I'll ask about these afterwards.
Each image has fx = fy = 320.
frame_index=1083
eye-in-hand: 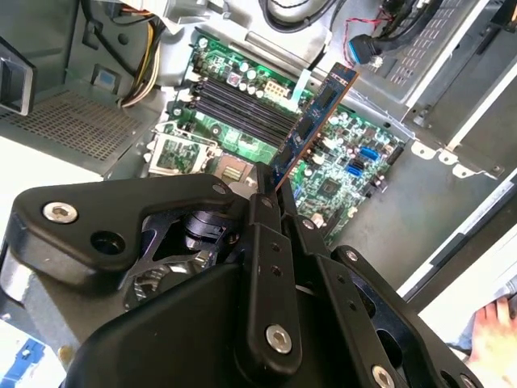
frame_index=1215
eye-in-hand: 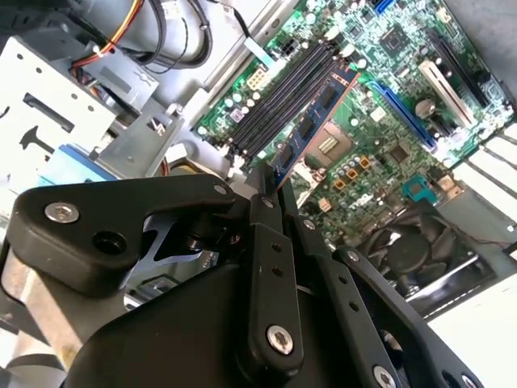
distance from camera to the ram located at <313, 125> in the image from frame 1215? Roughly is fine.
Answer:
138 millimeters.
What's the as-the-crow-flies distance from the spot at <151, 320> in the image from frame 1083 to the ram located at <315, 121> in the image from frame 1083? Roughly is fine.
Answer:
105 millimeters.
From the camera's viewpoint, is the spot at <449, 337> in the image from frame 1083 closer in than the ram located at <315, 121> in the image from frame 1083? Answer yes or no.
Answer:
No.
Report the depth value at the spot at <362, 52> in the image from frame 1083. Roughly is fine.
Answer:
268 millimeters.
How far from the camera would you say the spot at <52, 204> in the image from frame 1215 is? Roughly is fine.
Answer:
70 millimeters.
